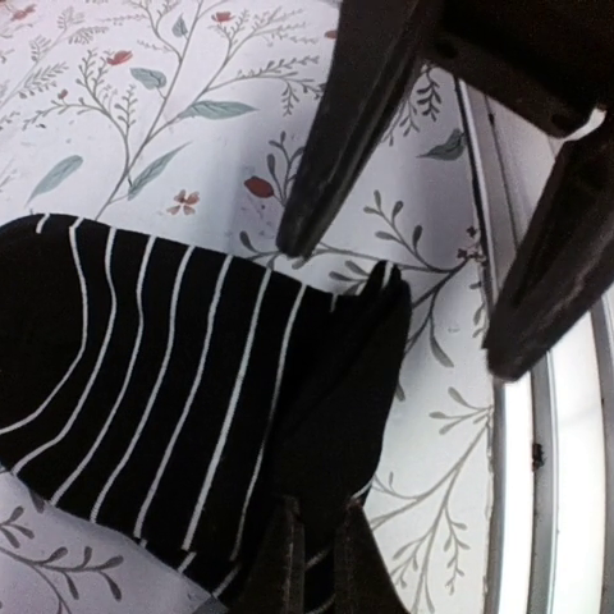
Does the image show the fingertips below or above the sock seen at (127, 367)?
Below
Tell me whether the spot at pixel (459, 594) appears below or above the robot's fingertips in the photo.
Below
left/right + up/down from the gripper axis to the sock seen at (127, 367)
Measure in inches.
Left by 2.0 in, up by 1.0 in
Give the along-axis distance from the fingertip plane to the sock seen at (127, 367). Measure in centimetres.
About 2.7 cm
